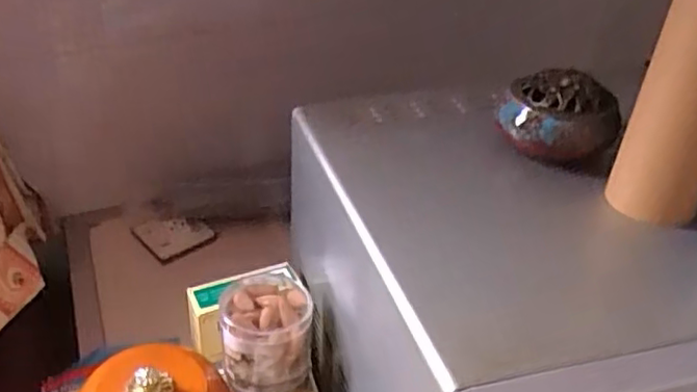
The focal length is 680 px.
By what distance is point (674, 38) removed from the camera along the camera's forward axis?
1.455 ft

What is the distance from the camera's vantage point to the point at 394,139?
1.985 ft

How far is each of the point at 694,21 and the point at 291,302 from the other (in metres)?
0.35

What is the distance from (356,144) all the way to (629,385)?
30.8cm

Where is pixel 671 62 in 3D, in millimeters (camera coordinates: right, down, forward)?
(200, -83, 450)

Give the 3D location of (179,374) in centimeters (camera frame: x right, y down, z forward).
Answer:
(-13.8, 14.5, 54.1)

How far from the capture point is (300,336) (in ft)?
1.80

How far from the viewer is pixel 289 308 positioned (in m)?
0.56

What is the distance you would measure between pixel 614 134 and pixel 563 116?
4.0cm

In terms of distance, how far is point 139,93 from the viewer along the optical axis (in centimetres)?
125.2

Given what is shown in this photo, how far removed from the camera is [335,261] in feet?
2.12

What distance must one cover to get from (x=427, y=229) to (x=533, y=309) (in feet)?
0.36

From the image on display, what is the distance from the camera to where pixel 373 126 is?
60.9 centimetres

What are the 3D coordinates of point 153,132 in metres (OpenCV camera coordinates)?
(-0.382, -0.124, 1.297)

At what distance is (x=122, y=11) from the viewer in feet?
3.70

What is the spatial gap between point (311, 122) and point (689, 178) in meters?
0.30

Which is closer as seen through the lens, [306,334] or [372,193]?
[306,334]

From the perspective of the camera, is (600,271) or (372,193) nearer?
(600,271)

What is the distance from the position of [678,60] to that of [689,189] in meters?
0.09

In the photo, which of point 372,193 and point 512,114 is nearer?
point 512,114

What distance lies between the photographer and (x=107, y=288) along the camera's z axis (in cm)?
100.4
